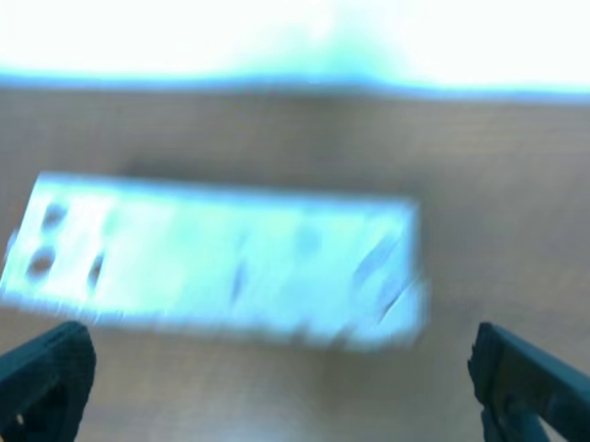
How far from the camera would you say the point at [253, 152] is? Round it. 0.30 m
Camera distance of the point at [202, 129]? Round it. 0.31 m
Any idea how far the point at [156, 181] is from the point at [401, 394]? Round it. 0.22 m
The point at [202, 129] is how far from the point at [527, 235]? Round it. 0.25 m
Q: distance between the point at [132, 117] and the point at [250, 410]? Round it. 0.24 m
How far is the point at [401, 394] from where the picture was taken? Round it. 0.24 m
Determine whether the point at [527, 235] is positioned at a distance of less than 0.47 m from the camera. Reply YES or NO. YES
